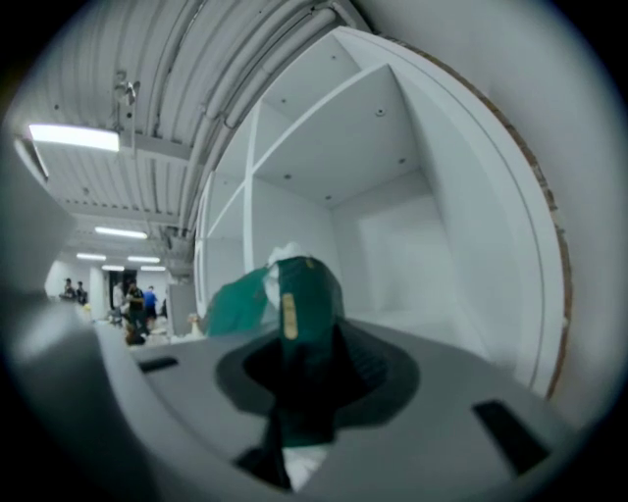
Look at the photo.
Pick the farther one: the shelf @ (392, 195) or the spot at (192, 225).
spot at (192, 225)
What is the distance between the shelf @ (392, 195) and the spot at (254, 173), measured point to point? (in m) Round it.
0.29
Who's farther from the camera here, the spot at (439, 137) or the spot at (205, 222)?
spot at (205, 222)
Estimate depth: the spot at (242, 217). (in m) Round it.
0.39
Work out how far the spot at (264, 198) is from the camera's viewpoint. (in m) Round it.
0.25
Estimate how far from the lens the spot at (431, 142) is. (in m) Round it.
0.13
